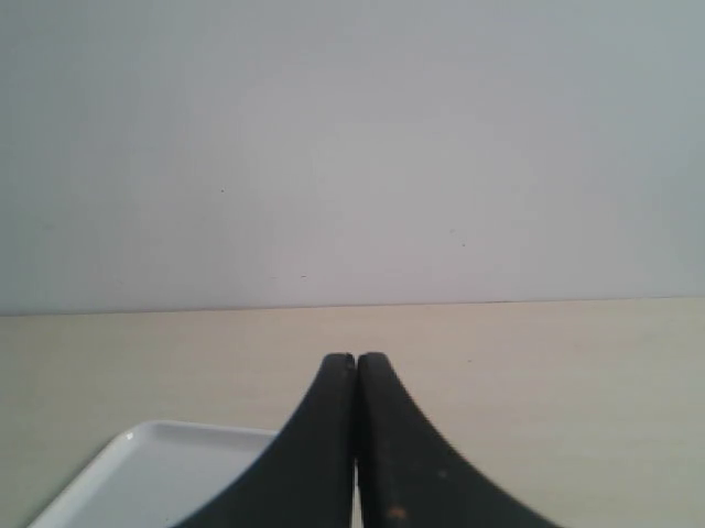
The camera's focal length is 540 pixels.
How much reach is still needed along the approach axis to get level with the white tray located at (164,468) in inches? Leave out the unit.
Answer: 10.0
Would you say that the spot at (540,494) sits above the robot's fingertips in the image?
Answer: no
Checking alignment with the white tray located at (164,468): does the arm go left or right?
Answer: left
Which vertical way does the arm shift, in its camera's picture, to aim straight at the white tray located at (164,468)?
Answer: down
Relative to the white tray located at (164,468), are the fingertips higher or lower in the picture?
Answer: higher
